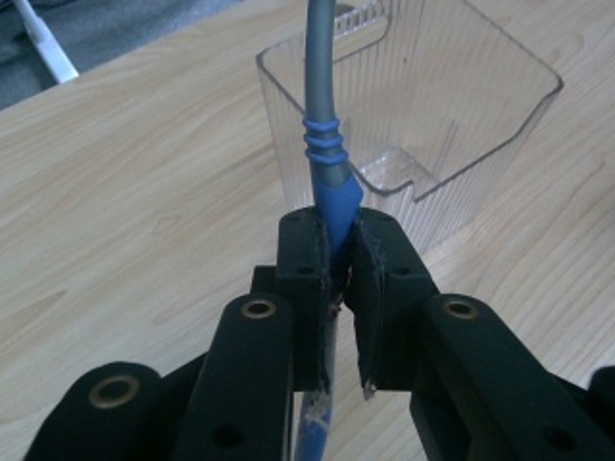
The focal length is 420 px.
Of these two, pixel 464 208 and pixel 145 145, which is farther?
pixel 145 145

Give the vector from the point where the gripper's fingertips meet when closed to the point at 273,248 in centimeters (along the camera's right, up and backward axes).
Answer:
(-2.8, -0.4, -15.2)

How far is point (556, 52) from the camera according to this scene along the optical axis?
0.363 m

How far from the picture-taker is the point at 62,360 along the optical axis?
0.752ft

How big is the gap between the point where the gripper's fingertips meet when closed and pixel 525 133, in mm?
137

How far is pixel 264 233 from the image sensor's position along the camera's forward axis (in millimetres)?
272

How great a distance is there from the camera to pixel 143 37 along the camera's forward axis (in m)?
1.380

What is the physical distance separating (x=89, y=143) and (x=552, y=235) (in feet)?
1.103

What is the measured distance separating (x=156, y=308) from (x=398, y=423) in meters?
0.149

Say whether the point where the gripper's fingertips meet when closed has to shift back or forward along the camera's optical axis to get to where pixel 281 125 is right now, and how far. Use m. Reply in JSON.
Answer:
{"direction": "forward", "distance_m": 0.084}

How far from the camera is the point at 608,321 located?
0.238 meters

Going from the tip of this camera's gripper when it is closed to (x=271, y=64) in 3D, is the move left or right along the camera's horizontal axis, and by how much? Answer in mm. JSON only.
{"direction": "left", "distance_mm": 23}

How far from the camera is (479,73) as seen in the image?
8.71 inches

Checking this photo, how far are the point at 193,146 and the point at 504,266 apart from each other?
0.230 meters

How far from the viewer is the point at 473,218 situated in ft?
0.887

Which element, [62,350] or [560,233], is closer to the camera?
[62,350]

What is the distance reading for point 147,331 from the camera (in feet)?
0.781

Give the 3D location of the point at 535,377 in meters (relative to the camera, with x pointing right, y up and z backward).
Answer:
(0.031, -0.020, -0.058)

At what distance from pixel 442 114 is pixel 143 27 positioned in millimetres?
1455

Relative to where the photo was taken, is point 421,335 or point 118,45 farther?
point 118,45

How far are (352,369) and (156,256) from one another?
140 mm

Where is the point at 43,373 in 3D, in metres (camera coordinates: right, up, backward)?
(-0.147, -0.079, -0.226)

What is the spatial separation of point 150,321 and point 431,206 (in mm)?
169

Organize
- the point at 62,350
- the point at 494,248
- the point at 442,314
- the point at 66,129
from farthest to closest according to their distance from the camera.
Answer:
the point at 66,129 → the point at 494,248 → the point at 62,350 → the point at 442,314

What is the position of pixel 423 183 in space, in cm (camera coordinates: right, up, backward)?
(8.1, 3.3, -29.2)

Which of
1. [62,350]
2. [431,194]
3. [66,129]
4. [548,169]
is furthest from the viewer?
[66,129]

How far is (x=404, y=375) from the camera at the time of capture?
0.273 ft
